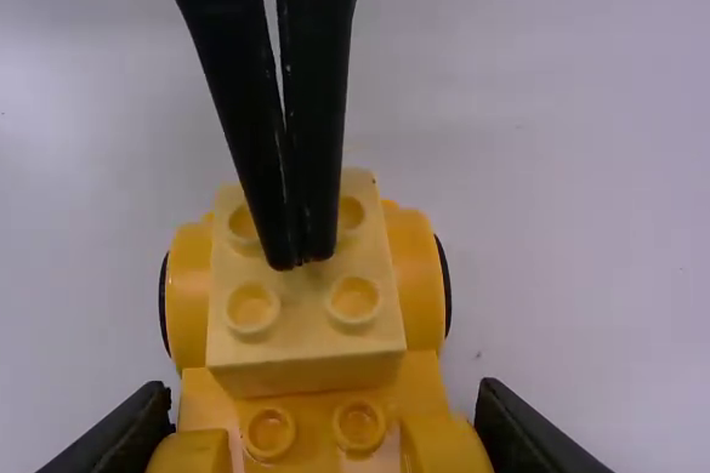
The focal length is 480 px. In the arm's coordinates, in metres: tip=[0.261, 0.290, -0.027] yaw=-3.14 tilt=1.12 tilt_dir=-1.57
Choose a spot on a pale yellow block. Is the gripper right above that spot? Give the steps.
Pale yellow block: pixel (299, 337)
Spot straight below the gripper: (326, 409)
Offset right in the picture ~ -0.004 m
Offset up in the picture ~ 0.002 m
Picture right, in the arm's axes = (cos(yaw), sin(yaw)) = (cos(-3.14), sin(-3.14)) = (-1.000, -0.002)
Picture up, in the arm's axes = (-sin(yaw), cos(yaw)) = (0.002, -1.000)
Move = offset right * picture right + offset up * picture up = -0.004 * (-1.000, -0.002) + 0.002 * (0.002, -1.000) = (0.004, -0.002) m
Goal = tip + move = (0.261, 0.290) + (0.004, -0.002) = (0.265, 0.288) m
Length of the move = sqrt(0.004**2 + (-0.002)**2) = 0.004 m
Lined up (within 0.02 m)? 0.004 < 0.02, so yes
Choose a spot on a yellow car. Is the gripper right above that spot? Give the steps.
Yellow car: pixel (426, 393)
Spot straight below the gripper: (326, 409)
Offset right in the picture ~ 0.018 m
Offset up in the picture ~ 0.000 m
Picture right, in the arm's axes = (cos(yaw), sin(yaw)) = (cos(-3.14), sin(-3.14)) = (-1.000, -0.002)
Picture up, in the arm's axes = (-sin(yaw), cos(yaw)) = (0.002, -1.000)
Move = offset right * picture right + offset up * picture up = 0.018 * (-1.000, -0.002) + 0.000 * (0.002, -1.000) = (-0.018, 0.000) m
Goal = tip + move = (0.261, 0.290) + (-0.018, 0.000) = (0.243, 0.290) m
Length of the move = sqrt((-0.018)**2 + 0.000**2) = 0.018 m
Lined up (within 0.02 m)? 0.018 < 0.02, so yes
